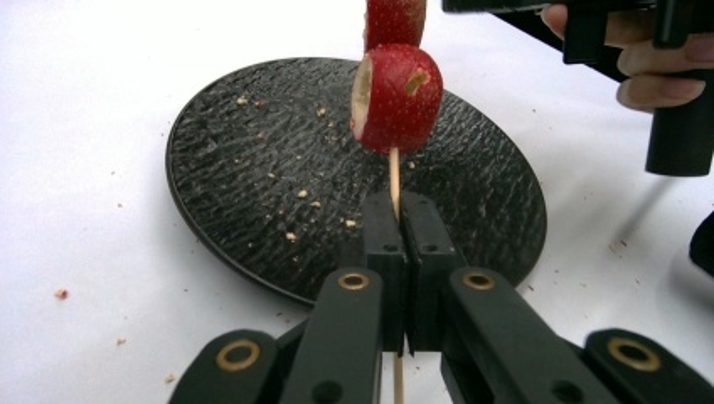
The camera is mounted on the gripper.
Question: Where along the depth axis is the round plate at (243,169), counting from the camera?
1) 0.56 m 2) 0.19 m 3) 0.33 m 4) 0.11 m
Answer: 2) 0.19 m

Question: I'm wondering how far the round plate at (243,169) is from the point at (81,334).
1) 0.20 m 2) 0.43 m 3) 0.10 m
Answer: 3) 0.10 m

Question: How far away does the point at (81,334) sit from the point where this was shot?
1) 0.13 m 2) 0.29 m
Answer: 1) 0.13 m

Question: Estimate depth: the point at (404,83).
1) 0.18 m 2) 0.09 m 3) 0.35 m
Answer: 2) 0.09 m

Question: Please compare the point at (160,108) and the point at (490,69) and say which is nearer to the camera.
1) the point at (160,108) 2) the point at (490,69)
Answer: 1) the point at (160,108)

